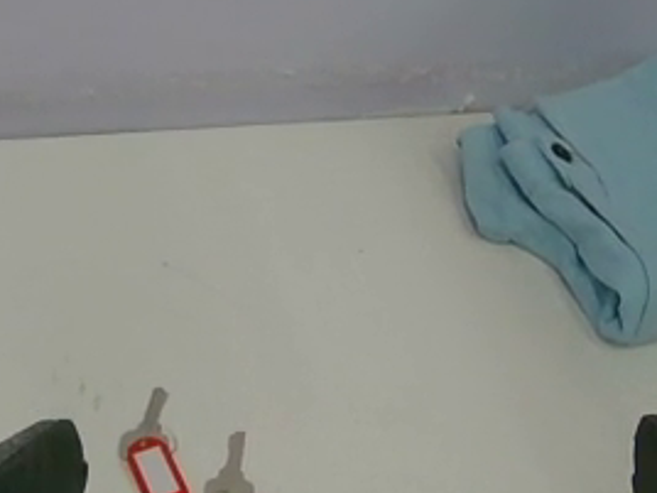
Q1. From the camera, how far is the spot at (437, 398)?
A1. It's about 559mm away.

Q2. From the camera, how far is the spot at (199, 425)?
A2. It's about 520mm away.

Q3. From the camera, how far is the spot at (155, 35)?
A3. It's about 700mm away.

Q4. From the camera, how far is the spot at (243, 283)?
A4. It's about 611mm away.

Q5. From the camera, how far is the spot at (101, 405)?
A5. It's about 522mm away.

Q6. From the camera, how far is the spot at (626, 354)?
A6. It's about 609mm away.

